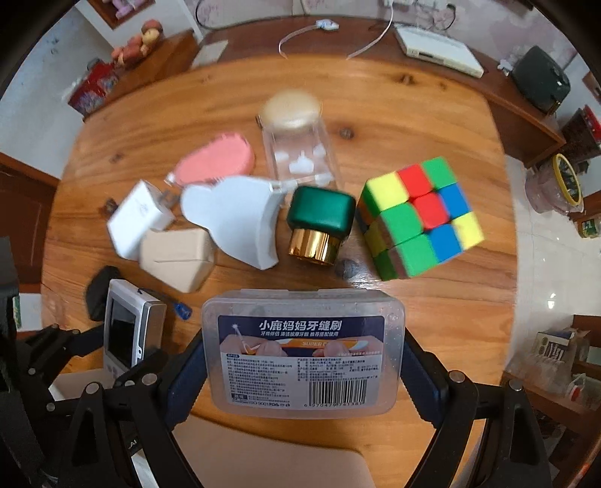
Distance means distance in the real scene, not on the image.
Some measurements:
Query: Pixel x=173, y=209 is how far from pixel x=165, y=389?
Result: 6.1 inches
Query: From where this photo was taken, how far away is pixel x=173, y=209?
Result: 6.7 inches
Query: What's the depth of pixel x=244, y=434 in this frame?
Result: 5.6 inches
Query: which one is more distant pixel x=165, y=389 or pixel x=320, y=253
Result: Pixel x=320, y=253
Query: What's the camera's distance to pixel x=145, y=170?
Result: 7.1 inches
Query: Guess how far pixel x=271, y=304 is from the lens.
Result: 3.4 inches
